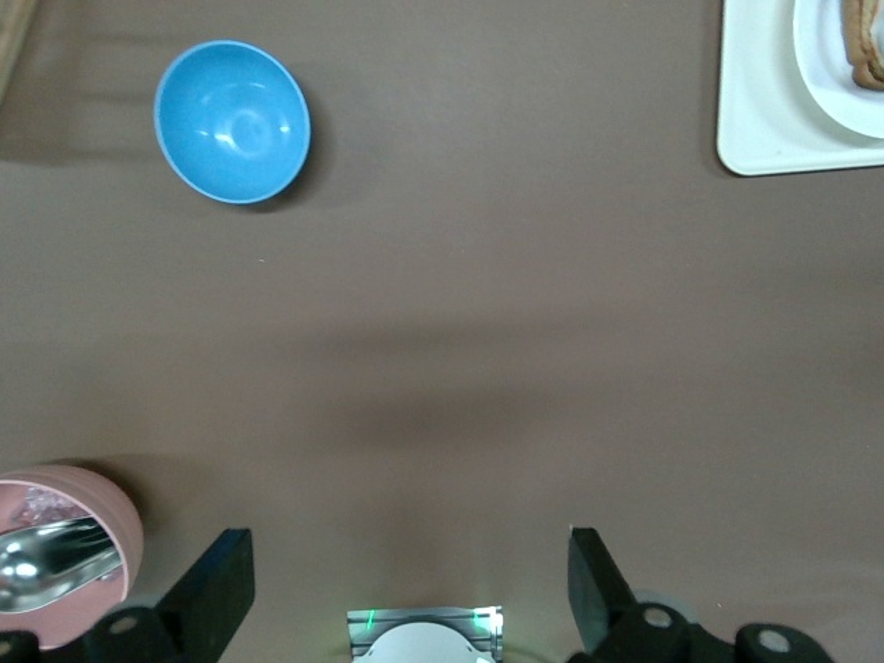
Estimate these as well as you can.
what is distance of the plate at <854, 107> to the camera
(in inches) Around 20.3 inches.
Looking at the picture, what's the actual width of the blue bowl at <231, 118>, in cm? Approximately 13.1 centimetres.
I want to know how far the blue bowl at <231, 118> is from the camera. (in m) Maybe 0.497 metres.
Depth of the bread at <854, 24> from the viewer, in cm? Roughly 48.5 centimetres.
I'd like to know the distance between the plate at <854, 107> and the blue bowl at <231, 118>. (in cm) I'd say 59.6 centimetres.
